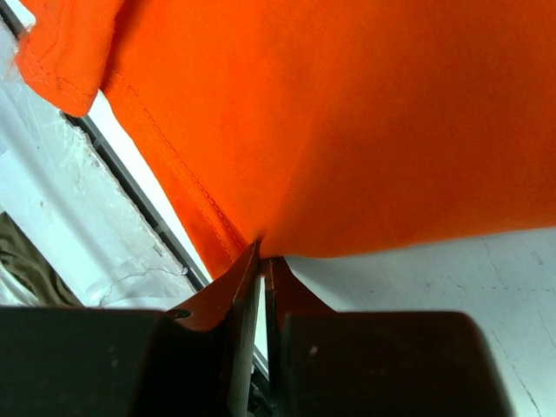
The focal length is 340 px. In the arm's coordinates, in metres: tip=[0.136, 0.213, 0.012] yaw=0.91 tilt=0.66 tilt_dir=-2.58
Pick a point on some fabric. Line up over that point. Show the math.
Fabric: pixel (311, 128)
Spot straight below the gripper: (263, 251)
Error right in the picture ≈ 0.021 m
Error up in the picture ≈ 0.064 m
Picture right, in the arm's axes = (cos(yaw), sin(yaw)) = (cos(0.91), sin(0.91)) = (0.614, 0.790)
Picture up, in the arm's axes = (-sin(yaw), cos(yaw)) = (-0.790, 0.614)
Move = error right × picture right + error up × picture up = 0.021 × (0.614, 0.790) + 0.064 × (-0.790, 0.614) = (-0.038, 0.056) m
Goal = tip + move = (0.136, 0.213) + (-0.038, 0.056) = (0.098, 0.269) m
Distance to move = √((-0.038)² + 0.056²) = 0.068 m
Lined up already (within 0.02 m)? 0.068 ≥ 0.02, so no
